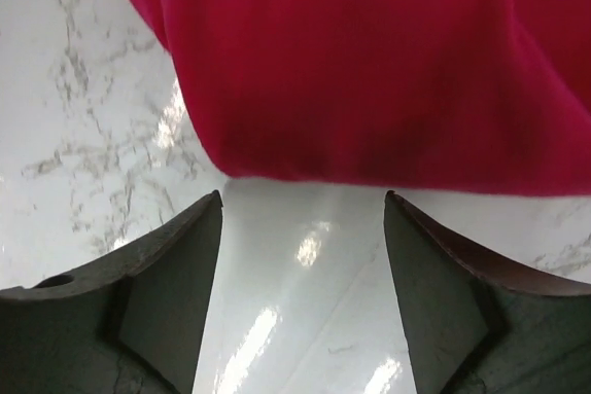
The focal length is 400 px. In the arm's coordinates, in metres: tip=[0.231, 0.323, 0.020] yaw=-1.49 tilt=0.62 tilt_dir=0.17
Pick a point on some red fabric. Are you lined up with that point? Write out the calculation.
Red fabric: pixel (353, 41)
Going straight down, the gripper lands at: (303, 196)
Gap right in the image ≈ 0.018 m
Gap up in the image ≈ 0.058 m
Image right, in the arm's axes = (cos(yaw), sin(yaw)) = (cos(-1.49), sin(-1.49)) = (0.081, -0.997)
Image up, in the arm's axes = (-sin(yaw), cos(yaw)) = (0.997, 0.081)
Move = gap right × image right + gap up × image up = 0.018 × (0.081, -0.997) + 0.058 × (0.997, 0.081) = (0.059, -0.013) m
Goal = tip + move = (0.231, 0.323) + (0.059, -0.013) = (0.290, 0.310) m
Length of the move = √(0.059² + (-0.013)²) = 0.060 m
Lined up (within 0.02 m)? 0.060 ≥ 0.02, so no
